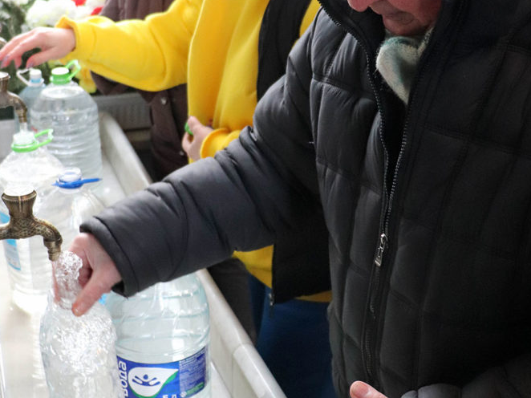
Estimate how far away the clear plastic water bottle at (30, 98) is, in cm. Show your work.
Edges: (25, 69), (29, 123)
Actual size ≈ 15.7 cm
Size in the image = √((29 - 25)² + (123 - 69)²) = 54 px
Focal length ≈ 780 px
Depth = focal length × actual size / size in the image = 780 × 15.7 / 54 = 226.8 cm
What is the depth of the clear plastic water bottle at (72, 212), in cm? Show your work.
Edges: (99, 179), (55, 227)
Actual size ≈ 13.2 cm
Size in the image = √((99 - 55)² + (227 - 179)²) = 65 px
Depth = focal length × actual size / size in the image = 780 × 13.2 / 65 = 158.4 cm
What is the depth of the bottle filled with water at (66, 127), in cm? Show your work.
Edges: (36, 99), (100, 177)
Actual size ≈ 28.2 cm
Size in the image = √((100 - 36)² + (177 - 99)²) = 101 px
Depth = focal length × actual size / size in the image = 780 × 28.2 / 101 = 217.8 cm
